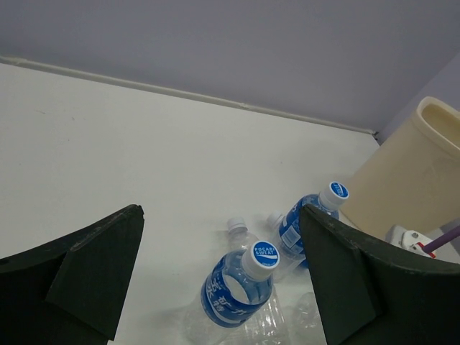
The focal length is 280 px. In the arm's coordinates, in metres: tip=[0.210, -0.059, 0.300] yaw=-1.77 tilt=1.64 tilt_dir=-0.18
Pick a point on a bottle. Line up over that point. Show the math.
Bottle: at (235, 290)
Spot straight below the gripper: (146, 340)
Error right in the image ≈ 0.059 m
Error up in the image ≈ 0.012 m
Image right, in the arm's axes = (cos(yaw), sin(yaw)) = (cos(-1.77), sin(-1.77)) = (-0.198, -0.980)
Image up, in the arm's axes = (-sin(yaw), cos(yaw)) = (0.980, -0.198)
Move = error right × image right + error up × image up = 0.059 × (-0.198, -0.980) + 0.012 × (0.980, -0.198) = (0.000, -0.060) m
Target = tip + move = (0.210, -0.059) + (0.000, -0.060) = (0.210, -0.119) m
Distance to move = √(0.000² + (-0.060)²) = 0.060 m
Lined up before moving (within 0.02 m)? 0.060 ≥ 0.02, so no
